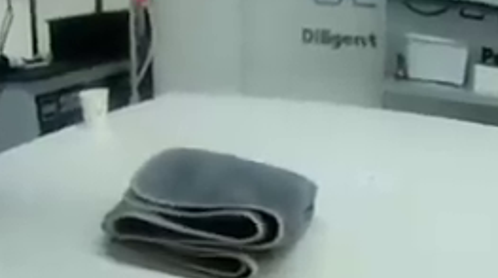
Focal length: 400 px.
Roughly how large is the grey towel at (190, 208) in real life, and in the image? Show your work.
Actual span ~ 18.4 cm
Edges: (127, 192), (299, 237)
Span in the image = sqrt((299 - 127)**2 + (237 - 192)**2) = 178 px
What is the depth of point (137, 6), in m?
2.658
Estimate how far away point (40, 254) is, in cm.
40.9
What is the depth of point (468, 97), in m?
1.882
